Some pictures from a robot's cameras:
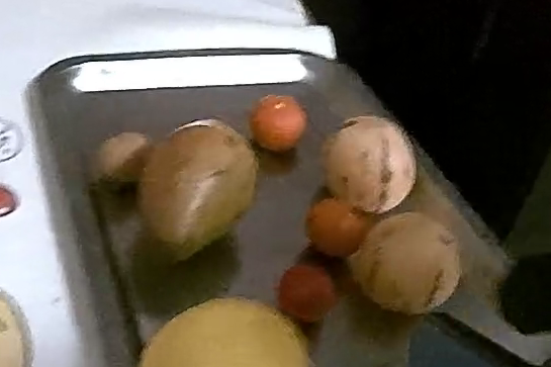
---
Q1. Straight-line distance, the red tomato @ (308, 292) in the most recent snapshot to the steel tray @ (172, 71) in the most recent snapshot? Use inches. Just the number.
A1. 8.0

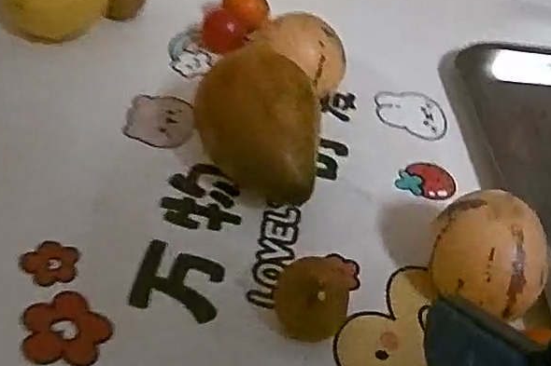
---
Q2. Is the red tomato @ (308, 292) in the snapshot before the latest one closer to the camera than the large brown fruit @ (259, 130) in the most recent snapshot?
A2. Nope

